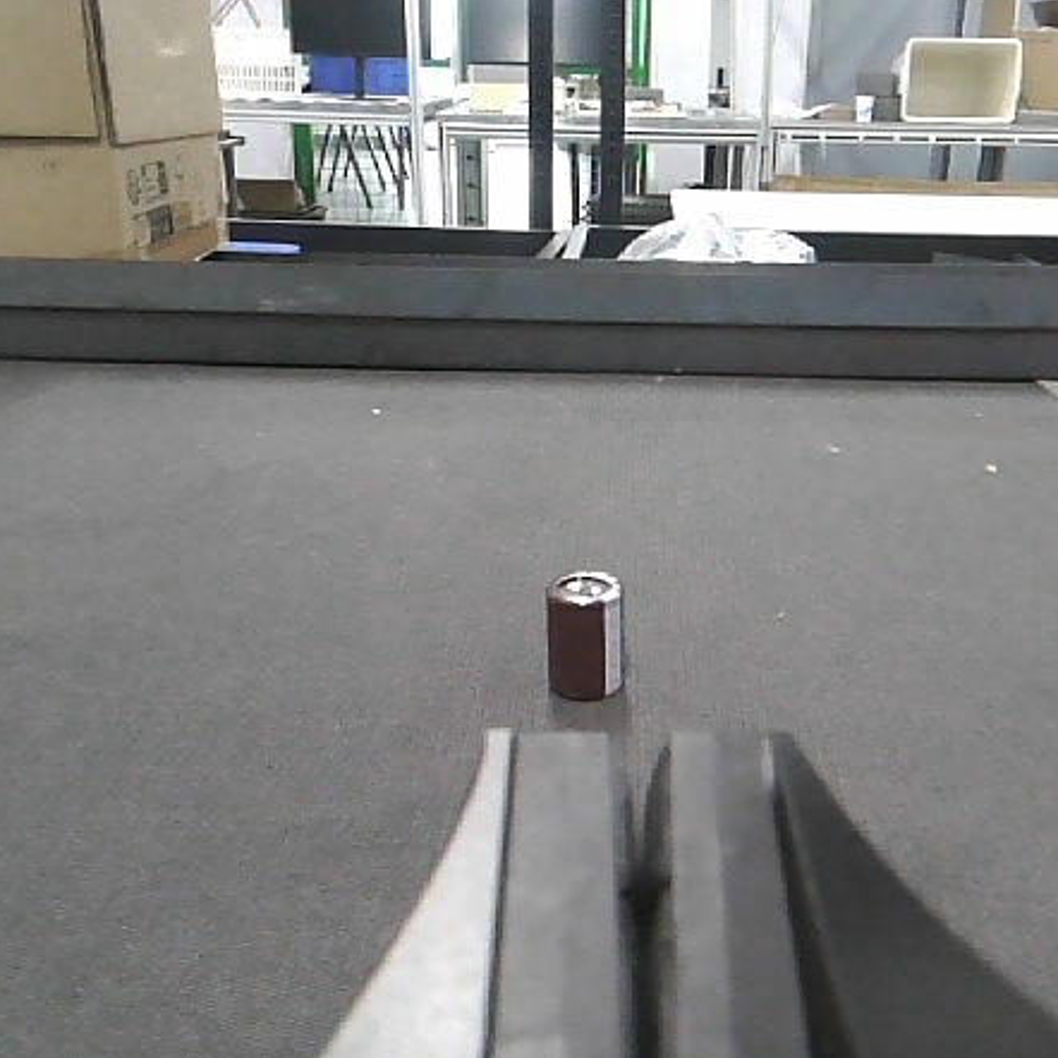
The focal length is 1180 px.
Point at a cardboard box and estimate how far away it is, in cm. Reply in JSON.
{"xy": [51, 199], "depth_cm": 91.0}
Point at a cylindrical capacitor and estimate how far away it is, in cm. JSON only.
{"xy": [582, 597], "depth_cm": 44.4}
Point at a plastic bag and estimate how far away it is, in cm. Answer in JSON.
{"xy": [700, 238], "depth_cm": 167.0}
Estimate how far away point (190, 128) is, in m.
1.050
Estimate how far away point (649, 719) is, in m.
0.444
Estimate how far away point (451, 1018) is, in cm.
8.1
